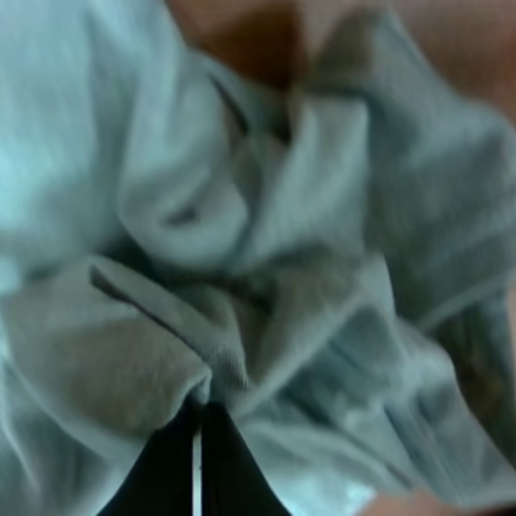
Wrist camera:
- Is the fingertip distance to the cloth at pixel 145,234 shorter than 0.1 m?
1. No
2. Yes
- 2. Yes
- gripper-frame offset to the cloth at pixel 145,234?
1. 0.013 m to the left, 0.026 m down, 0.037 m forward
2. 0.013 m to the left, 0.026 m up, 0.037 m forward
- 2. 0.013 m to the left, 0.026 m up, 0.037 m forward
